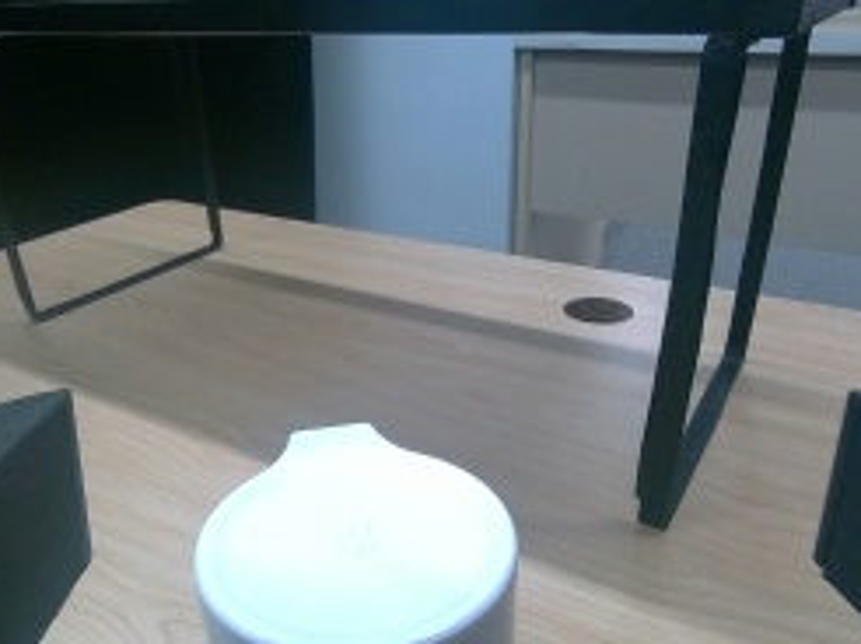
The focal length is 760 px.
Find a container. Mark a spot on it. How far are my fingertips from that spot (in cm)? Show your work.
Where the fingertips would meet: at (444, 408), depth ≈ 11.2 cm
Container: at (355, 628), depth ≈ 13.6 cm
Ahead = object depth - fingertip depth = 13.6 - 11.2 = 2.4 cm
Right of the fingertips ≈ -1.4 cm
Down from the fingertips ≈ 4.1 cm
Total distance = sqrt(ahead^2 + right^2 + down^2) = sqrt(2.4^2 + (-1.4)^2 + 4.1^2) = 5.0 cm
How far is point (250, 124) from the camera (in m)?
1.82
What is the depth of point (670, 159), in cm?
166.0
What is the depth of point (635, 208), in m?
1.75
